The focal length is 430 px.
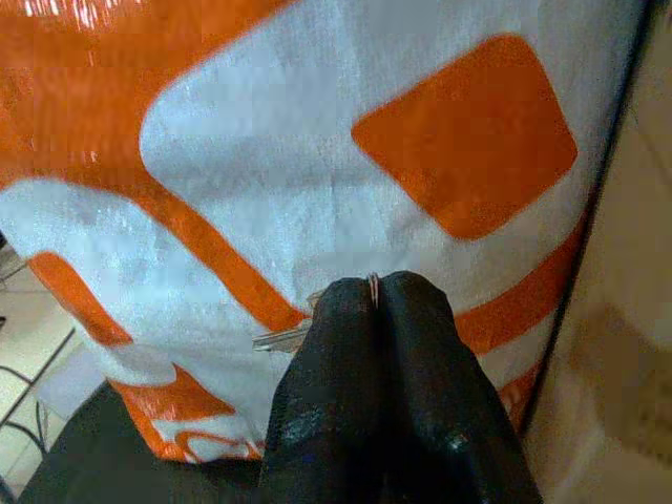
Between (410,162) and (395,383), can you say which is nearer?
(395,383)

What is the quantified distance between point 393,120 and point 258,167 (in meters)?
0.04

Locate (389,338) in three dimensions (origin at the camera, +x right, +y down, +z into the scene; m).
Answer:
(0.009, 0.016, 0.073)

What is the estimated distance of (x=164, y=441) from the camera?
275 mm

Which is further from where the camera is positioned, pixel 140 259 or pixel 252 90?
pixel 140 259

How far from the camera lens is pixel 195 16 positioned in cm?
11.1

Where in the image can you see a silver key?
[280, 338]

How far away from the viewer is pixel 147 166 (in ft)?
0.45

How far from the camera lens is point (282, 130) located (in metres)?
0.12

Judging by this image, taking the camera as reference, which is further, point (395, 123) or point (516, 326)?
point (516, 326)

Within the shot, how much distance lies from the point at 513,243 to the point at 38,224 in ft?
0.60

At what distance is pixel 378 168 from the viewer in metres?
0.13

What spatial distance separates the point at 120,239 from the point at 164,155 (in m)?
0.05

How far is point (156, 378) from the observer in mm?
222

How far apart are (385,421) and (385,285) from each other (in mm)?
39

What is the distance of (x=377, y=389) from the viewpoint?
2.47 inches

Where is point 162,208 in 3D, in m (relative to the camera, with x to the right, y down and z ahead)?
(-0.061, -0.014, 0.151)

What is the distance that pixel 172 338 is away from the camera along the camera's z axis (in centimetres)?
18.9
